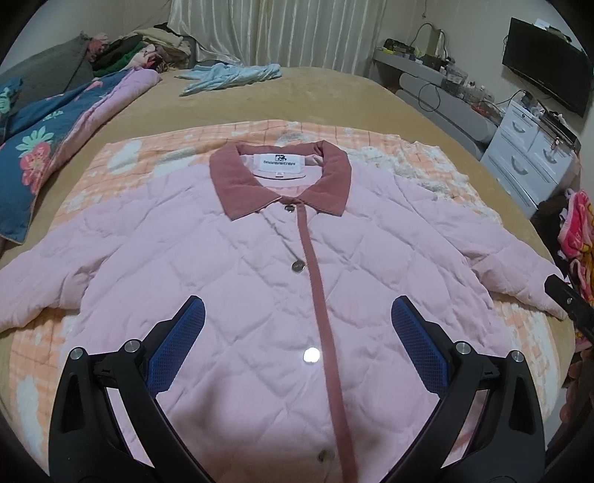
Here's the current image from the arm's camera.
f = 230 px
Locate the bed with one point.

(334, 93)

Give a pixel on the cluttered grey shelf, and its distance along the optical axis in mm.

(426, 62), 1528 millimeters

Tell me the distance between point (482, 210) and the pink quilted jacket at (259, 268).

514 millimeters

